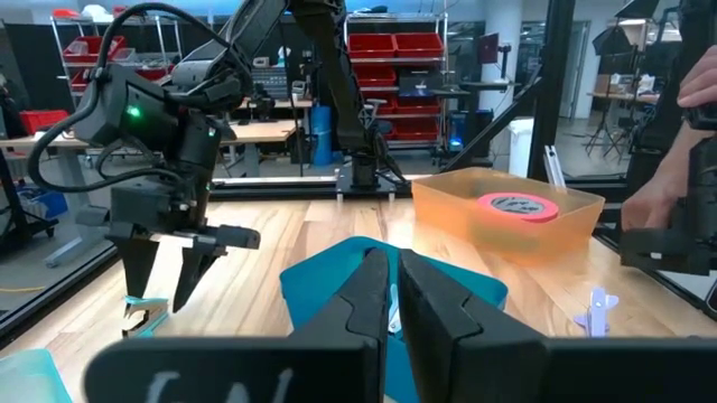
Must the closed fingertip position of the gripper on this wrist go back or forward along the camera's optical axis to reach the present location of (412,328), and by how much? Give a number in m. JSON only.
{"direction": "back", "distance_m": 0.024}

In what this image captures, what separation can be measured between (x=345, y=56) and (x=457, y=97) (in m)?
3.195

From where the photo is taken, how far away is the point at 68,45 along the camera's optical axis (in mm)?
4146

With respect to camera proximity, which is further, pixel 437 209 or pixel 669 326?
pixel 437 209

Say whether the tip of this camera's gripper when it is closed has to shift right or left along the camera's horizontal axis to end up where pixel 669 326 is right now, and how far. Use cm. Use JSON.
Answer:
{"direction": "right", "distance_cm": 30.5}

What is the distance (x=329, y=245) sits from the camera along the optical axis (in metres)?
0.560

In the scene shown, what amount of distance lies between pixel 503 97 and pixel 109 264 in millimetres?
3668

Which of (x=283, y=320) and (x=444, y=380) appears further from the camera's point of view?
(x=283, y=320)

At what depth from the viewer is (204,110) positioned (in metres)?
0.386

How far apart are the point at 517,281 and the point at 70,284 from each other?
0.555 m

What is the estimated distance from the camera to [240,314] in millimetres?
399

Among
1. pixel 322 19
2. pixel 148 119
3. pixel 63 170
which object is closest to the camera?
pixel 148 119

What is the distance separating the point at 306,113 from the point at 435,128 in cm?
150.8

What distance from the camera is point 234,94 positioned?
1.310 feet

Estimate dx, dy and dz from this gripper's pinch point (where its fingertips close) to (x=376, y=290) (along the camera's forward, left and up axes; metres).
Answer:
(-0.033, 0.007, 0.001)

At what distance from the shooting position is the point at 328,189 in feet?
2.544

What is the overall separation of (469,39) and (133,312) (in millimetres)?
4089

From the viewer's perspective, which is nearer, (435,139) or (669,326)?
(669,326)

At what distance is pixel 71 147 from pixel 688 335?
2.634 meters

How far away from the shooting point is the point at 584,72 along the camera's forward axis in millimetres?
4270

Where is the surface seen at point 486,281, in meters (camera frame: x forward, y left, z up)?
(0.334, -0.116, -0.070)

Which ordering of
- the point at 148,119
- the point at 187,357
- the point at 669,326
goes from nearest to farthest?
the point at 187,357
the point at 148,119
the point at 669,326

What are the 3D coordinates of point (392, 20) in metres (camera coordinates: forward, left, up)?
(4.011, -0.346, 2.052)

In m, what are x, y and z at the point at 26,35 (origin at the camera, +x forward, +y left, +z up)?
(4.073, 3.790, 1.924)

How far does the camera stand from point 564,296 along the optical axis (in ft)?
1.383

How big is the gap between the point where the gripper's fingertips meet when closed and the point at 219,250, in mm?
315

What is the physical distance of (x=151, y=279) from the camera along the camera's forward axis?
1.547 feet
